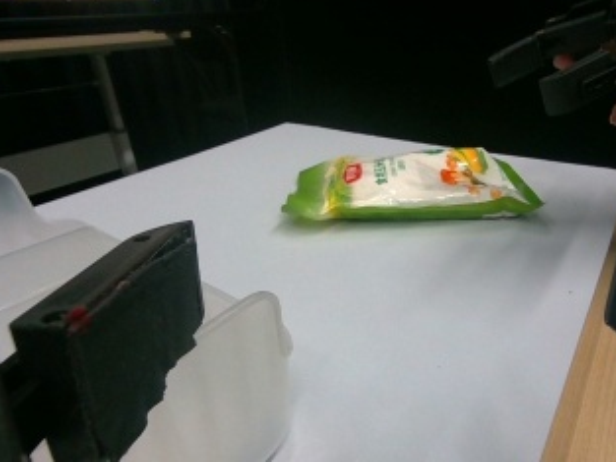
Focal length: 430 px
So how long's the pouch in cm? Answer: About 21.5 cm.
